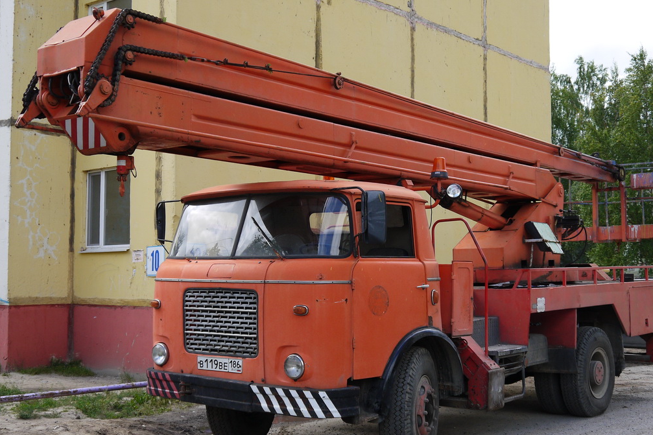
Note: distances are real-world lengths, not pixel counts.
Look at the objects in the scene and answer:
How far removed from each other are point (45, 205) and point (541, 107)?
1315 cm

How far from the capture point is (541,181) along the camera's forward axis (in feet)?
31.8

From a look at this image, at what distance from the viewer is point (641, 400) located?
32.1 ft

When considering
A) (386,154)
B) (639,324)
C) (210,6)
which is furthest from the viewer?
(210,6)

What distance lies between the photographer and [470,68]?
57.8 ft

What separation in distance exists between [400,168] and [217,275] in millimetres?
2323

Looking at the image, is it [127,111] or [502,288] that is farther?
[502,288]

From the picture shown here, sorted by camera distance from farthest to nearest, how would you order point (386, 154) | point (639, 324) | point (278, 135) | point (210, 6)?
point (210, 6), point (639, 324), point (386, 154), point (278, 135)

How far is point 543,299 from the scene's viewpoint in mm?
8050

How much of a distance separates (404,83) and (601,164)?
18.7 ft

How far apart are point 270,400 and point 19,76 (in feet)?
31.1

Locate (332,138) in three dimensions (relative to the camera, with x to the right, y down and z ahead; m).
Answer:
(0.05, -0.72, 6.72)

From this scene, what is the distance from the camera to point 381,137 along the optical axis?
286 inches

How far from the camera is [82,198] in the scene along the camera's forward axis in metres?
13.1

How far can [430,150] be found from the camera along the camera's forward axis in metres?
7.88

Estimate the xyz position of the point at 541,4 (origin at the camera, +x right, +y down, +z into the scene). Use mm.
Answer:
(5925, -5886, 20419)

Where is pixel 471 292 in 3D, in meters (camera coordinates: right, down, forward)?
(1.41, 0.73, 7.18)

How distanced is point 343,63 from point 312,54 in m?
0.89

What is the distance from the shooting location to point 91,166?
42.4 feet

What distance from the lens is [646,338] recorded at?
1069 cm

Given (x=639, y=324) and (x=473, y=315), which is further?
(x=639, y=324)

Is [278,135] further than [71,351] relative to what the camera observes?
No

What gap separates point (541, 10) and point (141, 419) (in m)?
16.6
